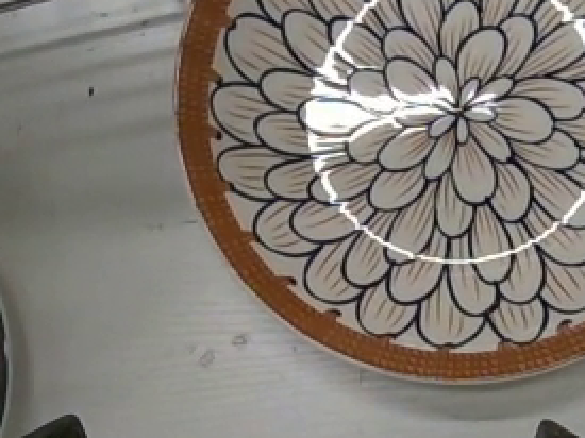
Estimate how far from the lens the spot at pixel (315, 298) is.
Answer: Approx. 31.3 centimeters
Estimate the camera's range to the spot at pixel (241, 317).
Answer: Approx. 33.2 centimeters
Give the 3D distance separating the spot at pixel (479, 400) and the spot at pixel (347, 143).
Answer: Approx. 11.2 centimeters
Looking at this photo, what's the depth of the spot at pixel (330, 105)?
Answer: Approx. 33.5 centimeters
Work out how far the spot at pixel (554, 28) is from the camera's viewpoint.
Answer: Approx. 32.2 centimeters
